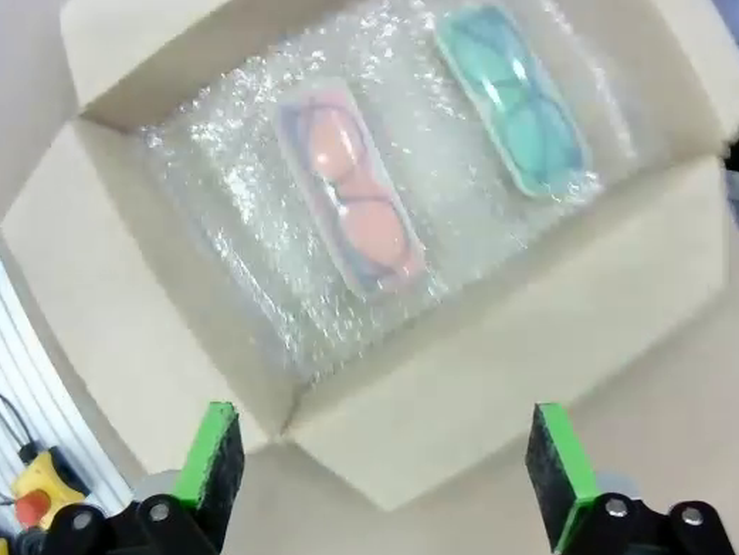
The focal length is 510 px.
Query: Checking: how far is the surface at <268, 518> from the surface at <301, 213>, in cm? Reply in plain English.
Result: A straight line from the surface at <268, 518> to the surface at <301, 213> would be 26.4 cm long.
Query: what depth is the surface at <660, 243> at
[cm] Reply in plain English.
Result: The distance between the lens and the surface at <660, 243> is 30.6 cm.
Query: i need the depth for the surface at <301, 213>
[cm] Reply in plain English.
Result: The distance from the camera to the surface at <301, 213> comes out to 38.3 cm.
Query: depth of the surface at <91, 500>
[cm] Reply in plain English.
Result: The camera sees the surface at <91, 500> at a depth of 56.9 cm.
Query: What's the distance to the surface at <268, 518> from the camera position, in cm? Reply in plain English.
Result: From the viewpoint of this photo, the surface at <268, 518> is 41.1 cm away.
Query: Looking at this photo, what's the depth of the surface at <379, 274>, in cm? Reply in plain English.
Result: Measured from the camera, the surface at <379, 274> is 38.6 cm away.
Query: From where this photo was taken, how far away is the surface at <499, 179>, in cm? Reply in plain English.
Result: In camera coordinates, the surface at <499, 179> has a depth of 37.6 cm.
